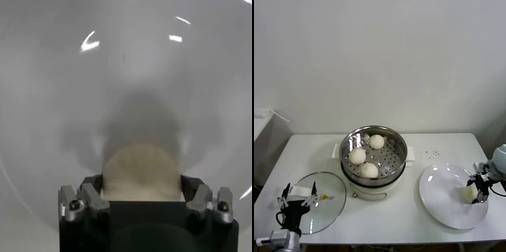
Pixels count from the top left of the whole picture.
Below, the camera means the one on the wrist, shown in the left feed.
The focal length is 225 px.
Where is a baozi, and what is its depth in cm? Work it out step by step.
Pixel: (139, 170)
Endpoints: (103, 173), (179, 173)
Apparent span = 179 - 103 = 76 px
Physical span ~ 8.0 cm
Depth = focal length * physical span / apparent span = 225 * 8.0 / 76 = 23.7 cm
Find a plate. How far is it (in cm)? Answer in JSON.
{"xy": [47, 103], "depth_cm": 23.6}
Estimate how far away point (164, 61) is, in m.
0.248
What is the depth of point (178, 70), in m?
0.248
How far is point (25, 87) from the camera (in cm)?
22.9
